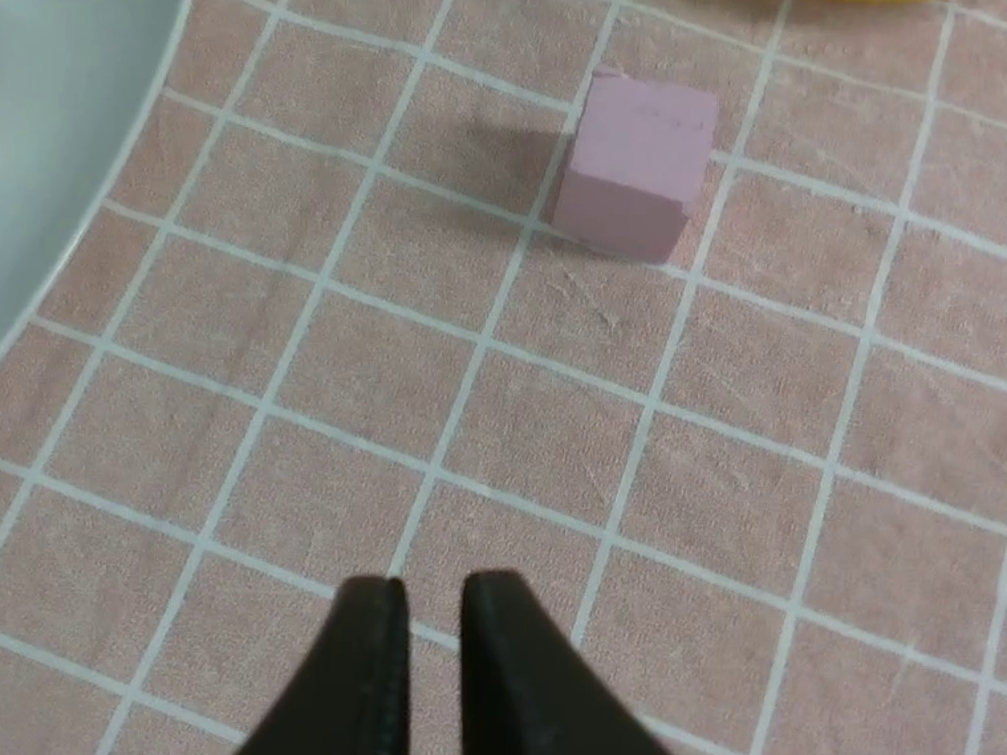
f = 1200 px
The span of the pink cube seen at (x=634, y=174) from edge to edge is 3 centimeters.
